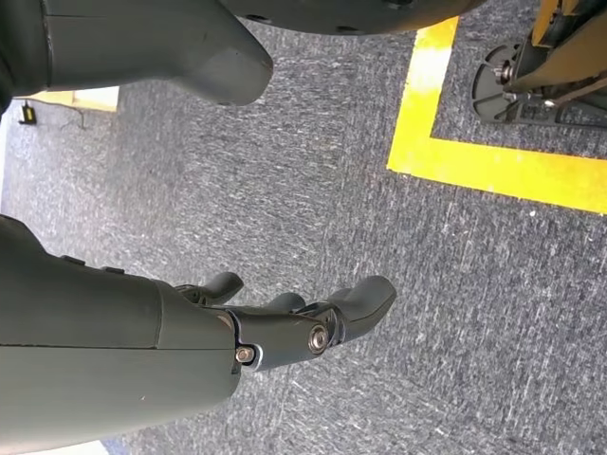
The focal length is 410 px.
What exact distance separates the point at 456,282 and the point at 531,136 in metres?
0.207

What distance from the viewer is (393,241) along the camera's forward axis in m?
0.635

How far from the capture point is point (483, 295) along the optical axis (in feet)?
1.792

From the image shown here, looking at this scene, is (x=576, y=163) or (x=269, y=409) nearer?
(x=576, y=163)

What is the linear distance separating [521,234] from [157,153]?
0.937 m

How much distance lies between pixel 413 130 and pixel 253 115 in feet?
1.209

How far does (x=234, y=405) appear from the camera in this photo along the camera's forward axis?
900mm

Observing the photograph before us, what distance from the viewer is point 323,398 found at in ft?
2.394

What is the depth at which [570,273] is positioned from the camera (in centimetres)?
48.2

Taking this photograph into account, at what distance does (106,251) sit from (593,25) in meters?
1.442

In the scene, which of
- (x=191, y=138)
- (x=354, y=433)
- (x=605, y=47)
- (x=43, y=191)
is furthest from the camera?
(x=43, y=191)

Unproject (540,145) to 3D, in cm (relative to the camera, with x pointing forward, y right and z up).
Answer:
(50.2, 28.2, 9.8)

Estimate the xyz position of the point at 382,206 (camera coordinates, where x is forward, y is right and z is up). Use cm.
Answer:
(64.7, 12.2, 3.3)

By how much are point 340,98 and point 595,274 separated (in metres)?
0.443

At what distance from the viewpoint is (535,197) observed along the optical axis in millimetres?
506

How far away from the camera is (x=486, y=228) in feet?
1.783

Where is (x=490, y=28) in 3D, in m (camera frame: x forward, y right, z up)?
(0.538, 0.240, 0.255)

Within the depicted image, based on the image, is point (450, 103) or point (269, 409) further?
point (269, 409)

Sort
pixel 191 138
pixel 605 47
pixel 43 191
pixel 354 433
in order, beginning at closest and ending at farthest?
pixel 605 47
pixel 354 433
pixel 191 138
pixel 43 191

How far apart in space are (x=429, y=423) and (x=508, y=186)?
35.1cm

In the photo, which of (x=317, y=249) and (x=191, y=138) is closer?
(x=317, y=249)

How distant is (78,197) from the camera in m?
1.558

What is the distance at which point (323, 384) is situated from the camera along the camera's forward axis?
2.394 ft
